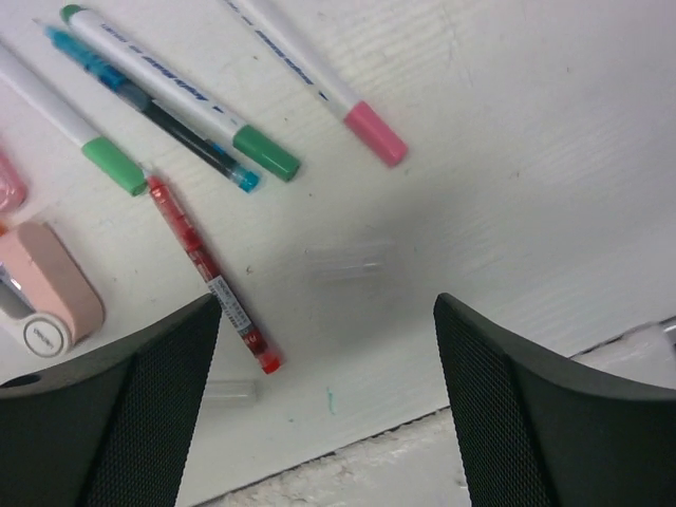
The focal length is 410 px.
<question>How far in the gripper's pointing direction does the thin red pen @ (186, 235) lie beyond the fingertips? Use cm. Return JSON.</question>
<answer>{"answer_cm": 6.2}</answer>
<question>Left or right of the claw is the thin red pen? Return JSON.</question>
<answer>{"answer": "left"}</answer>
